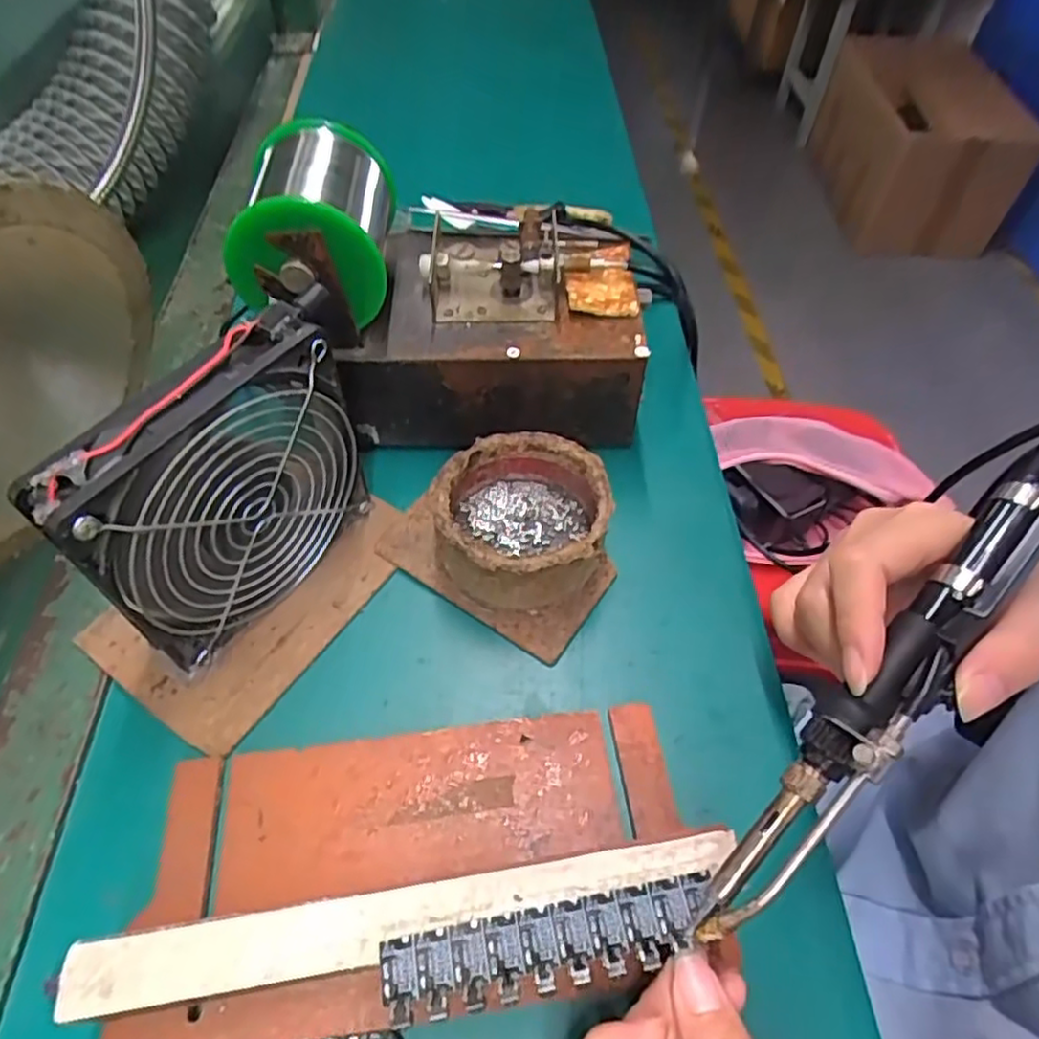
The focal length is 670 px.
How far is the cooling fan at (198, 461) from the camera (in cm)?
28.3
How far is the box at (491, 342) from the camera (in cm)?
38.0
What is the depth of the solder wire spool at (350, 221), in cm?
32.9
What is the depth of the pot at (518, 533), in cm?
33.1
